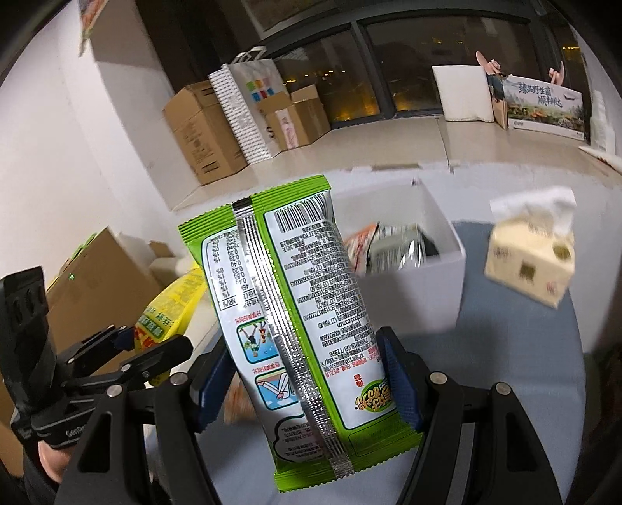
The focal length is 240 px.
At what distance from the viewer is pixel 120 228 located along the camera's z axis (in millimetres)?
1059

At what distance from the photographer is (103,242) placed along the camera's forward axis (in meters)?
0.602

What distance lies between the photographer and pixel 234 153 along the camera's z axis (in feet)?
2.511

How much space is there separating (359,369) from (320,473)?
0.057 meters

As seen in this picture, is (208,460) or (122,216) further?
(122,216)

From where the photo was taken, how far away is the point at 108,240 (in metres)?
0.618

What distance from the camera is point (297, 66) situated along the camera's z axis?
0.724 metres

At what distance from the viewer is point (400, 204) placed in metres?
0.361

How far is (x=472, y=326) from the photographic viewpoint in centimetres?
24.0

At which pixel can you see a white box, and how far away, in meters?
[435, 284], 0.207 meters

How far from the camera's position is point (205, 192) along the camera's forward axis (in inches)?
30.06

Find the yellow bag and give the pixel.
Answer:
[171,311]

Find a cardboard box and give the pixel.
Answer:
[93,288]

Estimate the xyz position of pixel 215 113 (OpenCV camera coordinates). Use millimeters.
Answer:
(-319, -541, 661)

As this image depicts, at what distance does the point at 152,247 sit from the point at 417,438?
1.467 metres

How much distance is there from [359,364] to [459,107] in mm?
757

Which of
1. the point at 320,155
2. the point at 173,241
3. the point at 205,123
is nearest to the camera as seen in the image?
the point at 320,155

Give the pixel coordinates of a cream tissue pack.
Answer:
(533, 260)

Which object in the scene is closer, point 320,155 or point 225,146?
point 320,155

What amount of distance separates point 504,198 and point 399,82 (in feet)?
2.393

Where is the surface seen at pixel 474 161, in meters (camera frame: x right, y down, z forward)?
(0.279, -0.177, 0.294)
